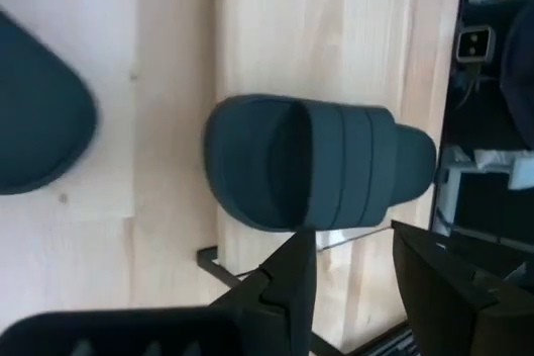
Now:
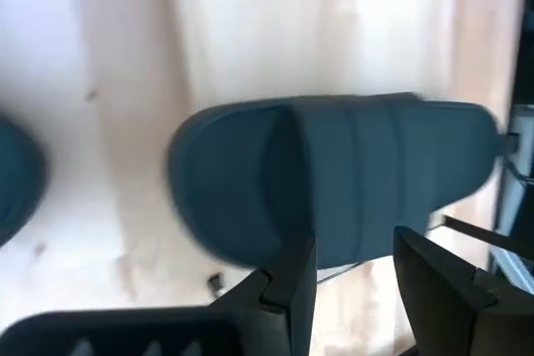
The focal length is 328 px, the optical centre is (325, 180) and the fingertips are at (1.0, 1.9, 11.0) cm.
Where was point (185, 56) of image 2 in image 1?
[221, 48]
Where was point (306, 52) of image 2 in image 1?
[303, 70]
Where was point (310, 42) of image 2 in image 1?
[307, 64]
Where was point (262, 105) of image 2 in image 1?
[279, 98]
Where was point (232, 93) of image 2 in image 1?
[252, 88]
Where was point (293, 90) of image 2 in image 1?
[294, 95]
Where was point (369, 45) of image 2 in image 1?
[347, 76]
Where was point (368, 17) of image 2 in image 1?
[348, 53]
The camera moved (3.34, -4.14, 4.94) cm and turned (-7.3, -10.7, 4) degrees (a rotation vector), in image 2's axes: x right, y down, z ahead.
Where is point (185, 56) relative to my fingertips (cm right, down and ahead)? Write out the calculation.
In image 1: (221, 48)
Lens distortion: small
Without the rotation = (221, 48) rotated by (7.3, 10.7, -4) degrees = (271, 10)
Disparity in x = 271 − 185 = 86 px
Pixels from centre = 271 − 325 = -54 px
Depth = (focal length × move right − pixels from centre × move ahead) ÷ disparity = (328 × 3.34 − (-54) × 4.94) ÷ 86 = (1095.52 − (-266.76)) ÷ 86 = 1362.28 ÷ 86 = 15.8 cm
Right of the camera = (x − centre x) × depth ÷ focal length = (185 − 325) × 15.8 ÷ 328 = -6.7 cm
Down from the camera = (y − centre y) × depth ÷ focal length = (56 − 180) × 15.8 ÷ 328 = -6.0 cm
From the fingertips = (right, down, depth) − fingertips = (-6.7, -6.0, 15.8) − (1.0, 1.9, 11.0) = (-7.7, -7.9, 4.8) cm
Between the fingers? no
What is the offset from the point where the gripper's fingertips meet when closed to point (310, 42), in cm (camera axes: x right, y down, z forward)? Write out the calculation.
In image 1: (307, 64)
Lens distortion: small
Without the rotation = (307, 64) rotated by (7.3, 10.7, -4) degrees = (359, 13)
Disparity in x = 359 − 310 = 49 px
Pixels from centre = 359 − 325 = 34 px
Depth = (focal length × move right − pixels from centre × move ahead) ÷ disparity = (328 × 3.34 − 34 × 4.94) ÷ 49 = (1095.52 − 167.96) ÷ 49 = 927.56 ÷ 49 = 18.9 cm
Right of the camera = (x − centre x) × depth ÷ focal length = (310 − 325) × 18.9 ÷ 328 = -0.9 cm
Down from the camera = (y − centre y) × depth ÷ focal length = (42 − 180) × 18.9 ÷ 328 = -8.0 cm
From the fingertips = (right, down, depth) − fingertips = (-0.9, -8.0, 18.9) − (1.0, 1.9, 11.0) = (-1.9, -9.9, 7.9) cm
Between the fingers? no
